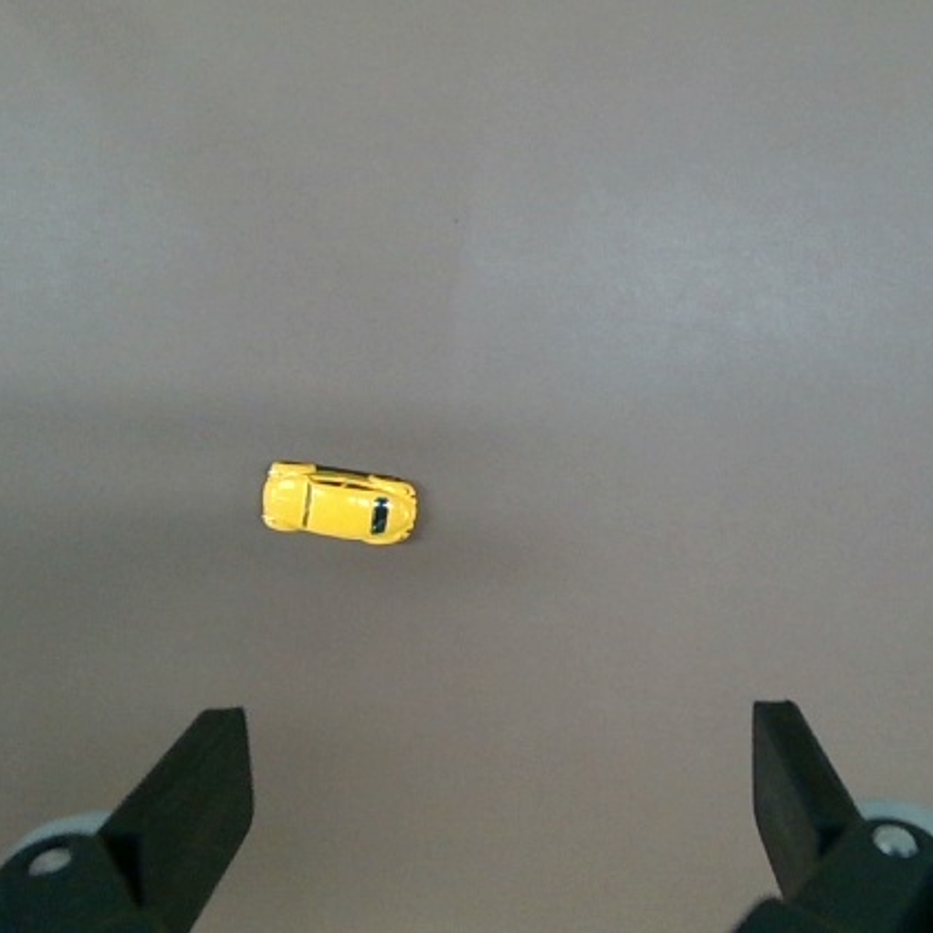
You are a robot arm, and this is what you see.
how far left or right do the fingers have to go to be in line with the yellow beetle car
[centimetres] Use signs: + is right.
-14.7

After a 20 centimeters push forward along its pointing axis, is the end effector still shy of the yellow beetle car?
yes

